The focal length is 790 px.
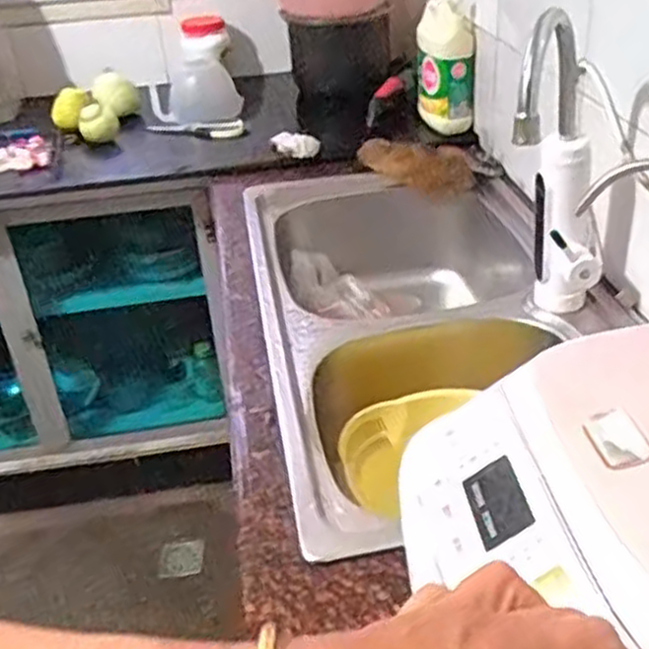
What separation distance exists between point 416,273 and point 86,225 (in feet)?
2.213

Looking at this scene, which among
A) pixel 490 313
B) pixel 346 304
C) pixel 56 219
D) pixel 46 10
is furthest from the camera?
pixel 46 10

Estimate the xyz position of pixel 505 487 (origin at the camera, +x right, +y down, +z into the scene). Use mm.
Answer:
(107, 96, 466)

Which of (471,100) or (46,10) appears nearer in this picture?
(471,100)

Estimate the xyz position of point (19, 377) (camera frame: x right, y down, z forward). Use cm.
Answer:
(-70.5, 12.1, 187.1)

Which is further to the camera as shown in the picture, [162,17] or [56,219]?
[162,17]

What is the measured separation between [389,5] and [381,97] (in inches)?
9.07

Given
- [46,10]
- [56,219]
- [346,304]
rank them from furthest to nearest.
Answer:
[46,10] > [56,219] > [346,304]

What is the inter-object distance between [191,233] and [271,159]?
0.907ft

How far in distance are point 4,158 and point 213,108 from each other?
16.26 inches

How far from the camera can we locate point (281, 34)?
5.925 feet

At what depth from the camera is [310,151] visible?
140.9 cm

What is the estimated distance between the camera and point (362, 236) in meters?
1.356

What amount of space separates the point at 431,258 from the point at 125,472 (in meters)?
0.945

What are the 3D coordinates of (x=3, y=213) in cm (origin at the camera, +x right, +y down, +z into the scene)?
(-61.2, -21.3, 152.9)

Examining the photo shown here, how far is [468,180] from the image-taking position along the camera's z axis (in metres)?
1.335

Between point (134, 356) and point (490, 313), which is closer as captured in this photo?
point (490, 313)

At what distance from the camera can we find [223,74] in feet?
5.173

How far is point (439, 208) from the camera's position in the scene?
135.4 cm

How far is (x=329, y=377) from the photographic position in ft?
3.127

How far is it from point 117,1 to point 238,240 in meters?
1.042

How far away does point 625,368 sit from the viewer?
0.521 metres

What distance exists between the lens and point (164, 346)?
1.874m
